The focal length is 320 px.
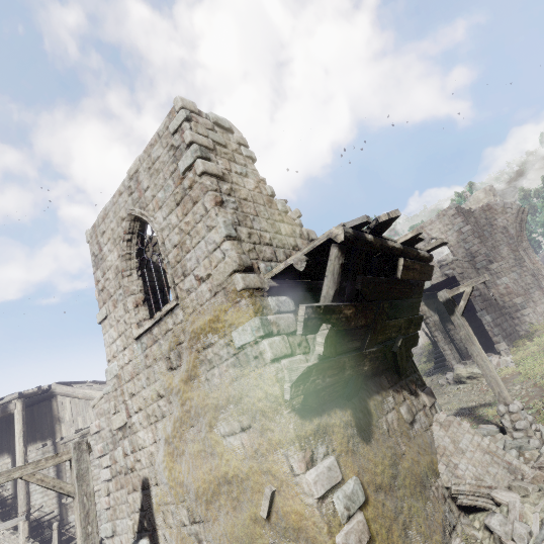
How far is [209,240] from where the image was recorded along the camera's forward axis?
22.0ft

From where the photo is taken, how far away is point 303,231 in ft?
28.9

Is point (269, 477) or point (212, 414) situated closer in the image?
point (269, 477)

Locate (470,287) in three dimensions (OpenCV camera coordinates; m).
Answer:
(6.04, 0.46, 9.61)

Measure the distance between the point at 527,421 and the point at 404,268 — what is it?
579cm

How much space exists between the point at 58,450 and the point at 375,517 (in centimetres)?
1926

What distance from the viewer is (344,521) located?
4.86 meters

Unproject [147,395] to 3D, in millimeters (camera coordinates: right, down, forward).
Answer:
(-2992, 2960, 8014)

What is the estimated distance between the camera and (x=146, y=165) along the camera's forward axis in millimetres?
8673

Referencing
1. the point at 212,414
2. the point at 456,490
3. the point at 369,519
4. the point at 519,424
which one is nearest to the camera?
the point at 369,519

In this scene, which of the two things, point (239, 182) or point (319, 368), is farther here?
point (239, 182)

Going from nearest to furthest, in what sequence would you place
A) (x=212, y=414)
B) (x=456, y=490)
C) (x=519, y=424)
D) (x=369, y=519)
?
1. (x=369, y=519)
2. (x=212, y=414)
3. (x=456, y=490)
4. (x=519, y=424)

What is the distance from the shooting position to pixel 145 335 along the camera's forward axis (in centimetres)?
823

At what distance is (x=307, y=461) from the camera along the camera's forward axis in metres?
5.01

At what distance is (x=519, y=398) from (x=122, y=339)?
47.0 feet

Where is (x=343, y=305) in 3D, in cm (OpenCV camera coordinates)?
(127, 59, 573)

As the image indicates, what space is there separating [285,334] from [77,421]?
1822cm

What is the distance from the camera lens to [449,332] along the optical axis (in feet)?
77.5

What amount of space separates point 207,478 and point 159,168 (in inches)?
276

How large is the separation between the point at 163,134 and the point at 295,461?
25.4 feet

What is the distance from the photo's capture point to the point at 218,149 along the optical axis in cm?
791

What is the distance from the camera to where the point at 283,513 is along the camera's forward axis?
5119 mm

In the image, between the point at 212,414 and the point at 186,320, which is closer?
the point at 212,414
